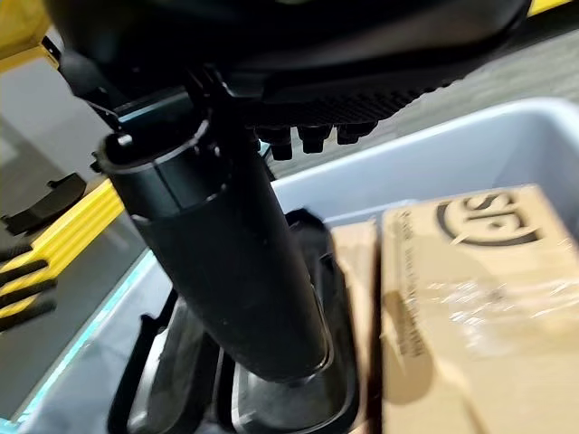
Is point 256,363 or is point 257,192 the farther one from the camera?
Of point 256,363 and point 257,192, the one with the larger depth is point 256,363.
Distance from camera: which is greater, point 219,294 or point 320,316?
Between point 219,294 and point 320,316, the object deeper in the scene is point 320,316.
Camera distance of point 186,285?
The image puts point 186,285 at a depth of 6.4 centimeters.
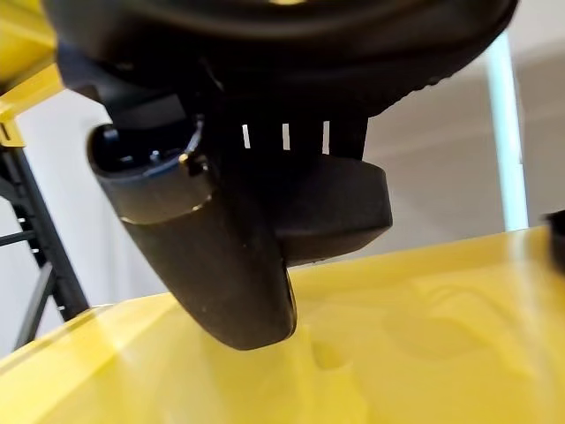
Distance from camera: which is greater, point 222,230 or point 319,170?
Between point 222,230 and point 319,170, the object deeper in the scene is point 319,170.
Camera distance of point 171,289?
The image puts point 171,289 at a depth of 7.0 centimeters.
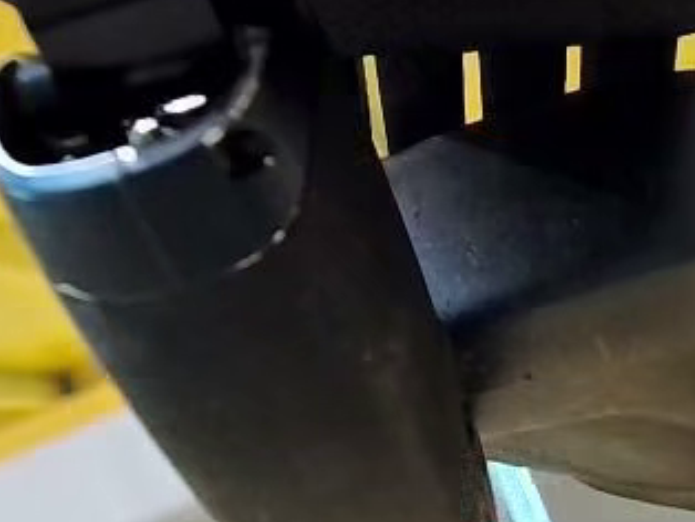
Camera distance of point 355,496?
The image puts point 355,496 at a depth of 7.1 centimeters.
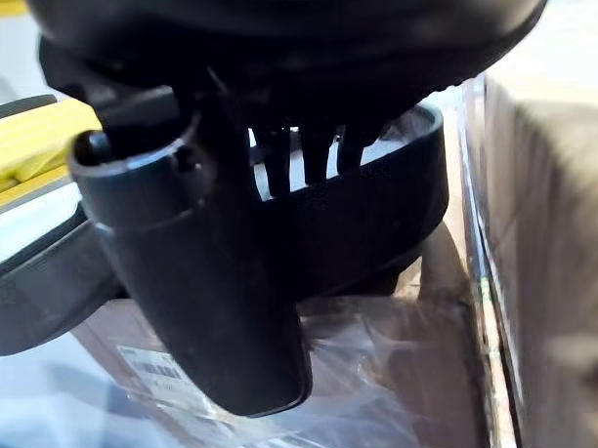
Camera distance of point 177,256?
The image puts point 177,256 at a depth of 6.0 centimeters.
